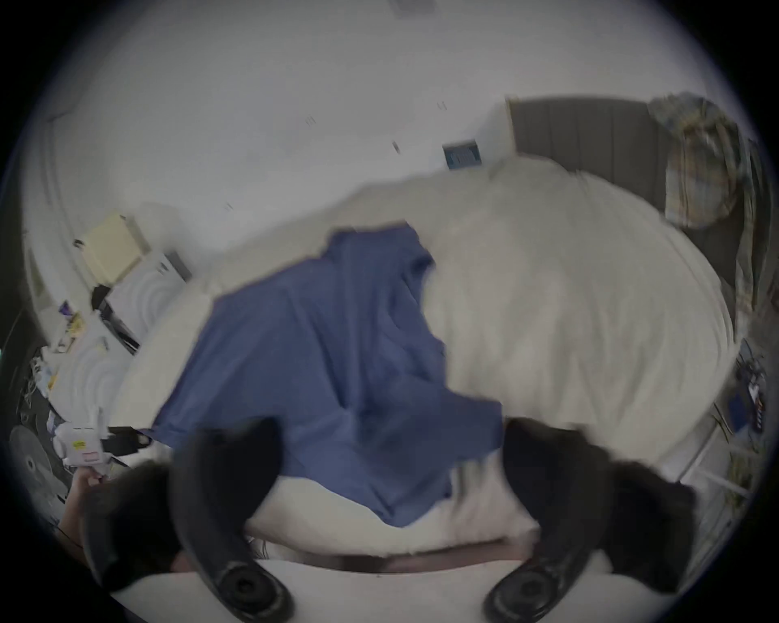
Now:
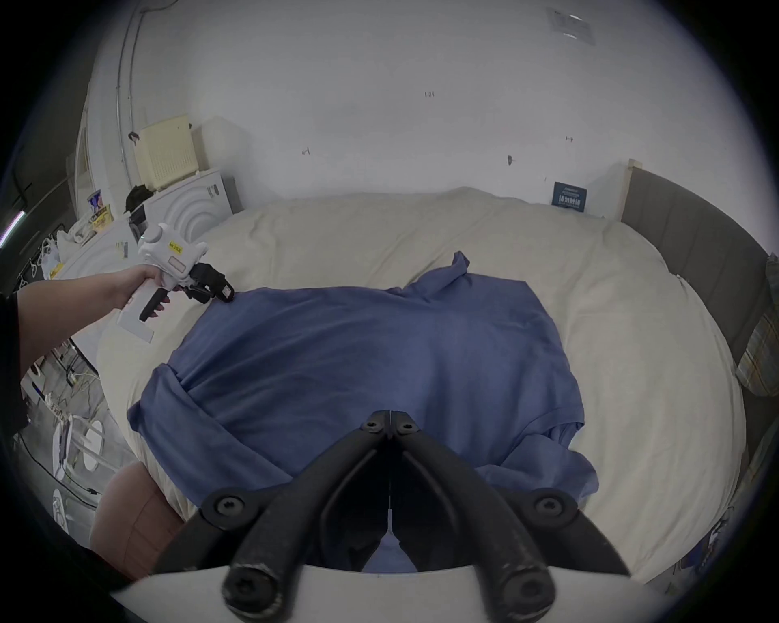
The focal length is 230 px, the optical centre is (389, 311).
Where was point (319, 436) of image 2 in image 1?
[265, 388]
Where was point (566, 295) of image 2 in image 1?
[437, 232]
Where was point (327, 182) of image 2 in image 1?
[253, 226]
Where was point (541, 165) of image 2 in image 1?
[423, 138]
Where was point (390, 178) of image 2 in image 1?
[303, 202]
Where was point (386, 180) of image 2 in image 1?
[300, 205]
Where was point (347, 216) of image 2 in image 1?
[272, 247]
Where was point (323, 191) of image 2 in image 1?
[254, 235]
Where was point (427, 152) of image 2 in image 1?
[324, 168]
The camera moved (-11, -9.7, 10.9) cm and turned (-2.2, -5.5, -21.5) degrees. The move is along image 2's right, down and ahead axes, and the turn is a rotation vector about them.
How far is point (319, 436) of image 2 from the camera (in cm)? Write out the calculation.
Match in image 1: (265, 388)
Lens distortion: too large to triangulate
Depth by eye: about 21.0 cm
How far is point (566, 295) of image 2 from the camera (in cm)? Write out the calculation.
Match in image 1: (437, 232)
Lens distortion: too large to triangulate
Depth by eye: about 32.2 cm
